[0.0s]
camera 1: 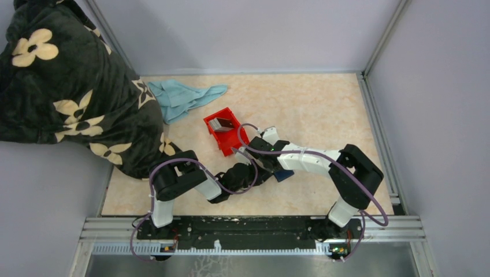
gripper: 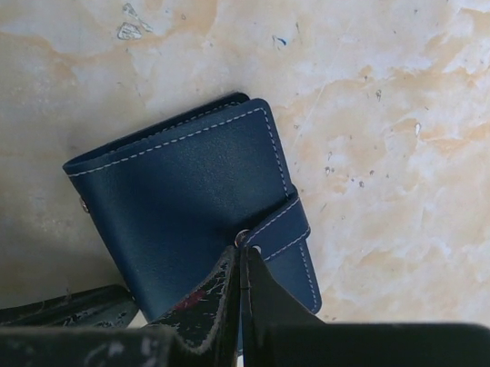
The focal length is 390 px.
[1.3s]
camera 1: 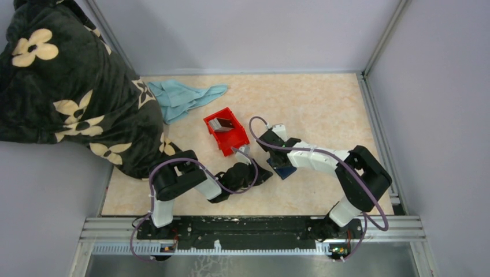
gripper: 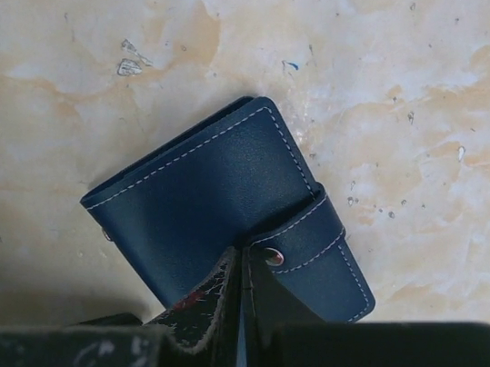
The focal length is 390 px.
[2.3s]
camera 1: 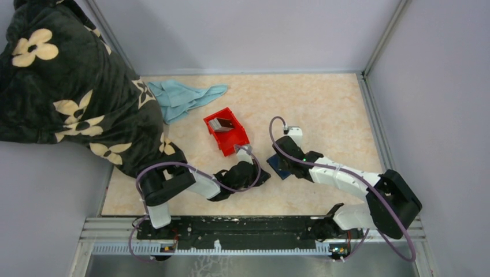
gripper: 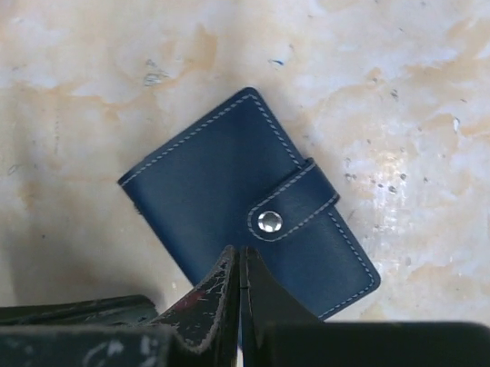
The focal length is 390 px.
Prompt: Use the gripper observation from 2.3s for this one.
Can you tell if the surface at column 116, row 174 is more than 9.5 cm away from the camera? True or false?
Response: True

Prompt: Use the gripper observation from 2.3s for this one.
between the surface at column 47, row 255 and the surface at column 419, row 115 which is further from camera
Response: surface at column 47, row 255

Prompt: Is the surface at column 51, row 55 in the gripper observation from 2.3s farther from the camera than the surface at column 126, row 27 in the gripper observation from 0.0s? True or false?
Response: True

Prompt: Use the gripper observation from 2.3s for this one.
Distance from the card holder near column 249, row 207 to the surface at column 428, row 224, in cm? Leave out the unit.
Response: 8.5

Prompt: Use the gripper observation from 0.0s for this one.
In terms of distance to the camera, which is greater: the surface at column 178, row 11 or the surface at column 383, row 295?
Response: surface at column 383, row 295

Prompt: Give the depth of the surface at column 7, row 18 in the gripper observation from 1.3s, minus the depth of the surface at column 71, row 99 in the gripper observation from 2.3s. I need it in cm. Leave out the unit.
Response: -6.1

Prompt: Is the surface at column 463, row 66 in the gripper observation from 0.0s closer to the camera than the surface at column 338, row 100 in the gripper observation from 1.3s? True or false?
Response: False

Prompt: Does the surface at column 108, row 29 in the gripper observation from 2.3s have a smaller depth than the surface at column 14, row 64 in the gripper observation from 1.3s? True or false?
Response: False

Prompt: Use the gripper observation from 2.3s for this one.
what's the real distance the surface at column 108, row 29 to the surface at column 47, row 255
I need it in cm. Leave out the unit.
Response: 11.7

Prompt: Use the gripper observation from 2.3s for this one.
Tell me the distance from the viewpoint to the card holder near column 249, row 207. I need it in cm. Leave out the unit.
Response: 17.0

